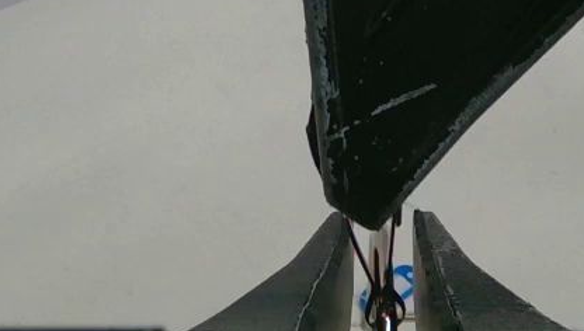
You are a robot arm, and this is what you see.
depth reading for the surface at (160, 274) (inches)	17.2
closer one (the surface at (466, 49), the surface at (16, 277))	surface at (466, 49)
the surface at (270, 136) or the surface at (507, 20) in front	surface at (507, 20)
